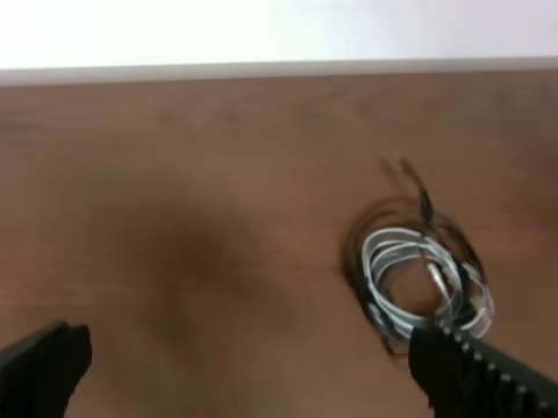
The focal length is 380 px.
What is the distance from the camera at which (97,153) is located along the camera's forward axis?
1.479ft

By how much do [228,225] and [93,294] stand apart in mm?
156

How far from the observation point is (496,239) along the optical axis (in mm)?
473

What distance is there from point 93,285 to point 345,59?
0.494m

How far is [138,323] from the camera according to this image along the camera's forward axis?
35.2cm

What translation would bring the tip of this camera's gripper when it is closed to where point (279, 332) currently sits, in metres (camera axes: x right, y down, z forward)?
(0.008, 0.087, 0.275)

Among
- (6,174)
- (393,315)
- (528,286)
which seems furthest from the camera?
(528,286)

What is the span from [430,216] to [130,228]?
35.6 centimetres

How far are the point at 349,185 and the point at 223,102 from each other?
211 millimetres

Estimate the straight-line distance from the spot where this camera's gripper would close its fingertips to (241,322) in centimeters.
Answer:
28.6

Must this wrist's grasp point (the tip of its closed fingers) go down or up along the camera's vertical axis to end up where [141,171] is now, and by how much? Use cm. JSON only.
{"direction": "up", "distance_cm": 8.0}

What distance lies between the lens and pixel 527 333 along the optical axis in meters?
0.411

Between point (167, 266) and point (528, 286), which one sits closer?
point (167, 266)

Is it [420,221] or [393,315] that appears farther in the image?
[420,221]

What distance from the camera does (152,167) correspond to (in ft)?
1.481

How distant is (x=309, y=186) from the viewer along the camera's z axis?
1.554ft

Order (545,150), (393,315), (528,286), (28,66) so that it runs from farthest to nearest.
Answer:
(545,150) → (28,66) → (528,286) → (393,315)

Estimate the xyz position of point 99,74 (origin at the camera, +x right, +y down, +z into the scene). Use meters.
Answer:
(-0.260, -0.194, 0.526)

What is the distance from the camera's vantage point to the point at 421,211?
479 mm

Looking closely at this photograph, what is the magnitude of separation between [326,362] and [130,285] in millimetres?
206

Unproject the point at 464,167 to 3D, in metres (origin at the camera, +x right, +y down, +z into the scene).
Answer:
(0.252, -0.056, 0.532)

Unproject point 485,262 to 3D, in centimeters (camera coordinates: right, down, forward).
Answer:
(23.7, 6.3, 45.1)

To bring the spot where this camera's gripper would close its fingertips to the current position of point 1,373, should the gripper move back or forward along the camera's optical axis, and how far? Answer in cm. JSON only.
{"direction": "back", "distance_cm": 3.1}

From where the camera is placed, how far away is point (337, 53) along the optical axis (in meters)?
0.598

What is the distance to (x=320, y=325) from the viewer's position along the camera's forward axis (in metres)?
0.380

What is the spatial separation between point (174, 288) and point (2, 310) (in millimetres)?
161

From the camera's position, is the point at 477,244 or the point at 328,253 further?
the point at 477,244
